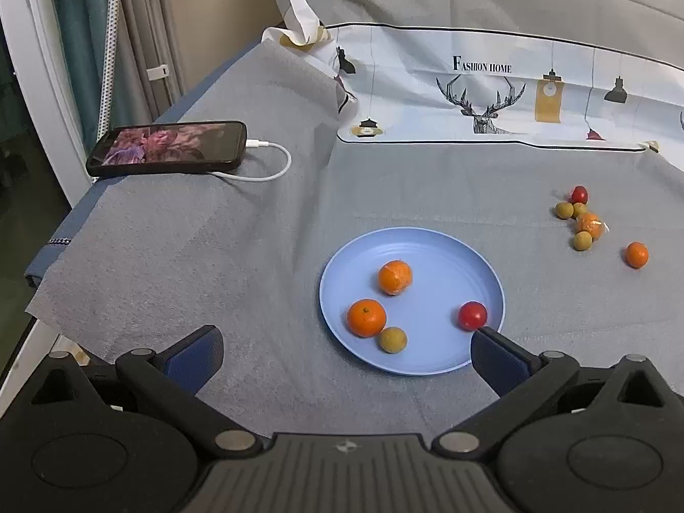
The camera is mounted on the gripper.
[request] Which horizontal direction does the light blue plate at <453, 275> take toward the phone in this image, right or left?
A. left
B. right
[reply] A
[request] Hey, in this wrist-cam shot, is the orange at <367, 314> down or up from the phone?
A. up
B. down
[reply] B
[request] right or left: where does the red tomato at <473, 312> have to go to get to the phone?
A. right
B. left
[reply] B
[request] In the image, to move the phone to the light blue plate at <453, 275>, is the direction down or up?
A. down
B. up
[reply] A
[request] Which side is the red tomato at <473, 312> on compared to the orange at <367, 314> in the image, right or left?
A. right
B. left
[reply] A
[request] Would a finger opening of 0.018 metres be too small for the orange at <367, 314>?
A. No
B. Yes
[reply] B
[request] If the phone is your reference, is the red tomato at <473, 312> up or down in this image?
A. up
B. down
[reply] B
